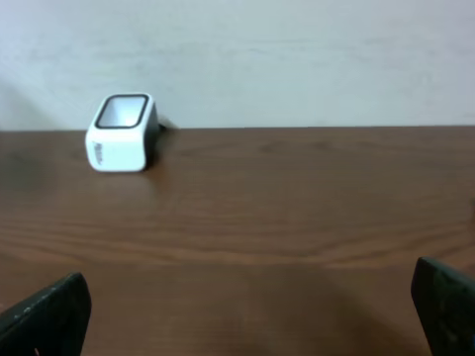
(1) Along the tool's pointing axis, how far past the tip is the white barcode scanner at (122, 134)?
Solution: Approx. 0.371 meters.
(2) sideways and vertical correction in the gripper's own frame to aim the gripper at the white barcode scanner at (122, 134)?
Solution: Go 0.174 meters left and 0.065 meters down.
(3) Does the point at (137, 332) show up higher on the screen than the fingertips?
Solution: No.
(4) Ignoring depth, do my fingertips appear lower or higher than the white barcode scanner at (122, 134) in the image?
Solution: The fingertips are lower in the image.
